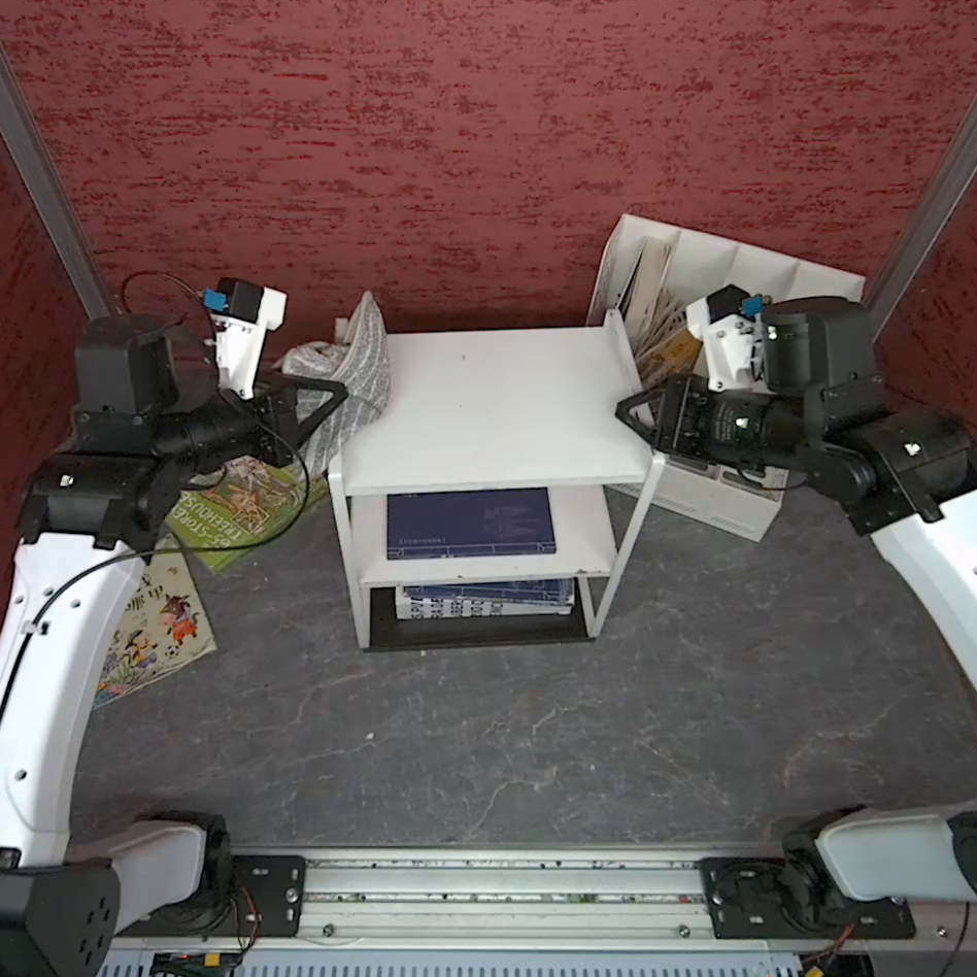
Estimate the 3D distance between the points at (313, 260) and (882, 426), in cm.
83.7
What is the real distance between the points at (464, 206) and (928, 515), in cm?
74.9
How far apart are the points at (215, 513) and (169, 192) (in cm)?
44.6
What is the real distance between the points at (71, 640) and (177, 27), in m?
0.730
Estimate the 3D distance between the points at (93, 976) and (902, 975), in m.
0.731
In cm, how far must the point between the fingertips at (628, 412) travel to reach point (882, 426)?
24.9
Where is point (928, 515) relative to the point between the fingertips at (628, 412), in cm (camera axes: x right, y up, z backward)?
11.8, -6.9, 25.7
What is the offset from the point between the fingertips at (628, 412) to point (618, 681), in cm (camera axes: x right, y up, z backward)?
3.6, -31.8, -20.0
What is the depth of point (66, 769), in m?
0.426
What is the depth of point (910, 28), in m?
0.858
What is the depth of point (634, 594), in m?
0.980
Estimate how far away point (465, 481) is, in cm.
66.0
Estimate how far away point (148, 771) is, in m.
0.838
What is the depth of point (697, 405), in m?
0.600
